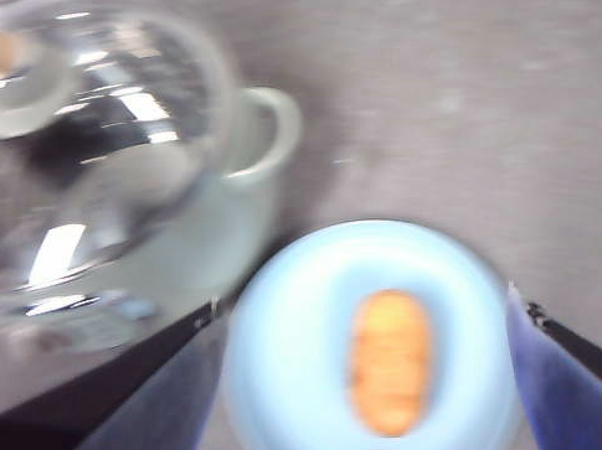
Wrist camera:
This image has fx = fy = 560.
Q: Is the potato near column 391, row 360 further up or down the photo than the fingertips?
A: down
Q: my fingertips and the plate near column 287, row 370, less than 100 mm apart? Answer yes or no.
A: no
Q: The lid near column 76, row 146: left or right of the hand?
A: left
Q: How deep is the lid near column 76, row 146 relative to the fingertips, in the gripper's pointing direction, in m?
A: ~0.339 m
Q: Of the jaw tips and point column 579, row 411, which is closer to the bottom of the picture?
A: point column 579, row 411
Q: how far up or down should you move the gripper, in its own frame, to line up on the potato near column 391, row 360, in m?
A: 0.142 m down
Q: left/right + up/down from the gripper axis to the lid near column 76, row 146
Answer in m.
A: 0.243 m left / 0.051 m down
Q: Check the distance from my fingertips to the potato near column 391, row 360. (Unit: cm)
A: ~22.5 cm
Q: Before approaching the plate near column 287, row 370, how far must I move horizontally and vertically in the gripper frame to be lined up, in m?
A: 0.059 m left / 0.183 m down
